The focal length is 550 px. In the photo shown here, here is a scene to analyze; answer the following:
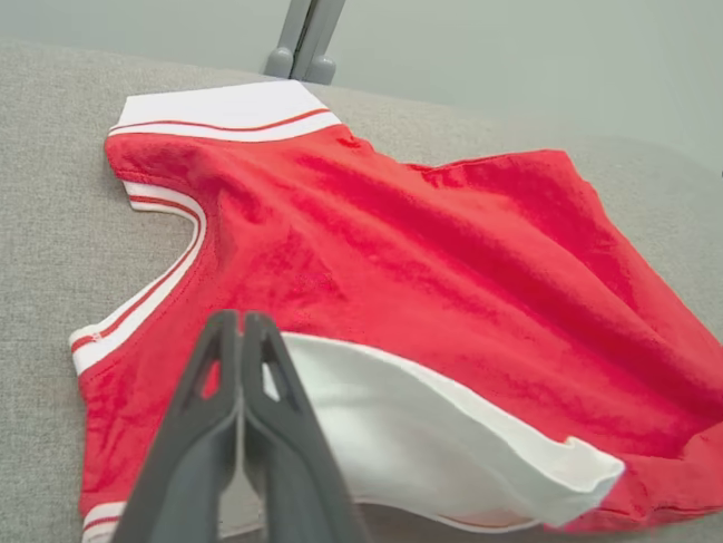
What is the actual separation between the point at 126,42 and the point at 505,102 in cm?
64.7

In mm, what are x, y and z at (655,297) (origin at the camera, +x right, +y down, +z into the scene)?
(179, 17, 390)

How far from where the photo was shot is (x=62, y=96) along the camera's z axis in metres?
0.332

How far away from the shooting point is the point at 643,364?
35.0 centimetres

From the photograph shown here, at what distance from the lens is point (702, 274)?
50.0cm

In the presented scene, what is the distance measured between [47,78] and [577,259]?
367 mm

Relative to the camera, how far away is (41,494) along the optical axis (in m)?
0.176

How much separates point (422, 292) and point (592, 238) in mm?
143

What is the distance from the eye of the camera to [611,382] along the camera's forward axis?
0.347 meters

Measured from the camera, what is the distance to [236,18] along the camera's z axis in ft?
2.540

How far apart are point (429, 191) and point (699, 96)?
3.320ft

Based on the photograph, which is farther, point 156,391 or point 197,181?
point 197,181

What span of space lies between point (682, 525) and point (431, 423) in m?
0.238

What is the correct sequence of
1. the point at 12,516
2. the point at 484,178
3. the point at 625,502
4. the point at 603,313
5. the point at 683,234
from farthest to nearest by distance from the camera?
the point at 683,234 → the point at 484,178 → the point at 603,313 → the point at 625,502 → the point at 12,516

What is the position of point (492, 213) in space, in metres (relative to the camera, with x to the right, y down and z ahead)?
(0.082, -0.037, 0.385)

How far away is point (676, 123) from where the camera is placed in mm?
1210

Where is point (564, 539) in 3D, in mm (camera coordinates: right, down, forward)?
(93, 125, 275)

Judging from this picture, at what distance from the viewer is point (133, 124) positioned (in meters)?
0.313

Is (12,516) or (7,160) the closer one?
(12,516)

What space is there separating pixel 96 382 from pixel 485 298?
223mm

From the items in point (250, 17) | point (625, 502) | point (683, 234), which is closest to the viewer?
point (625, 502)

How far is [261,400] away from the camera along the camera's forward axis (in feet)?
0.259

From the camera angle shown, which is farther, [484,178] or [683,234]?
[683,234]
